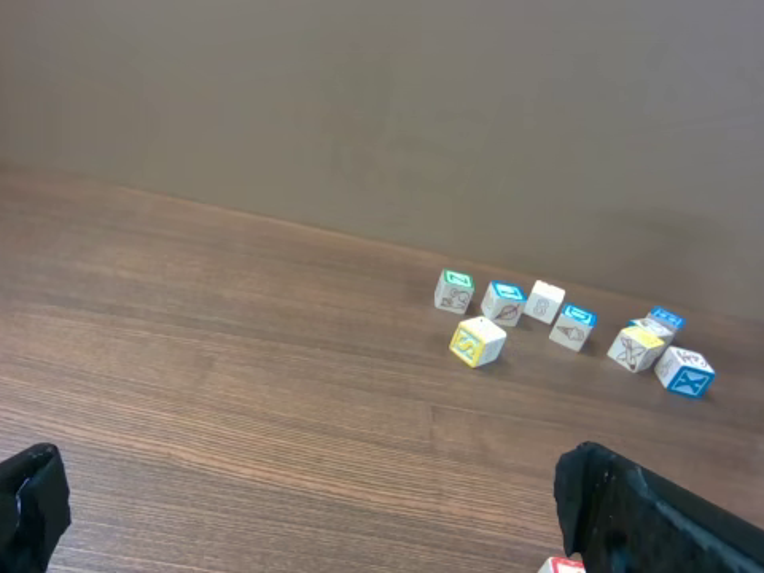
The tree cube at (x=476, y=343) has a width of 41 millimetres.
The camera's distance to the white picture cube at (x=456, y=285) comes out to 498 millimetres.
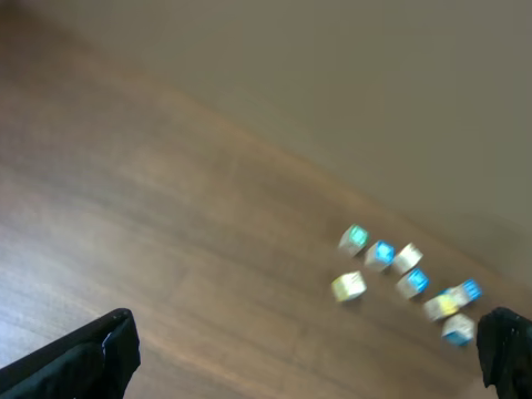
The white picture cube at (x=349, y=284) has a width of 46 millimetres.
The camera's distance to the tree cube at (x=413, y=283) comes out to 554 millimetres.
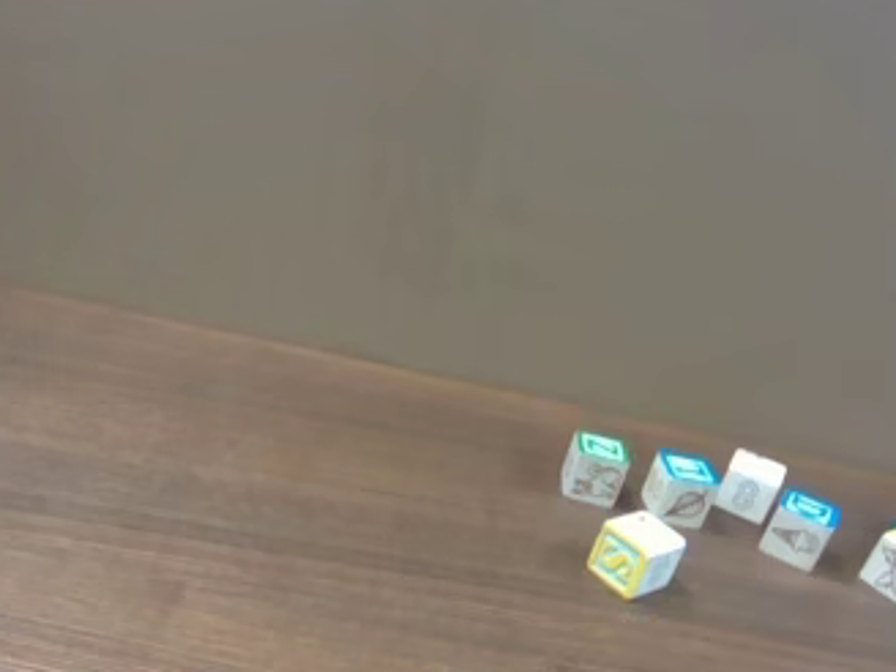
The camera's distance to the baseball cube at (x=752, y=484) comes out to 518 millimetres.
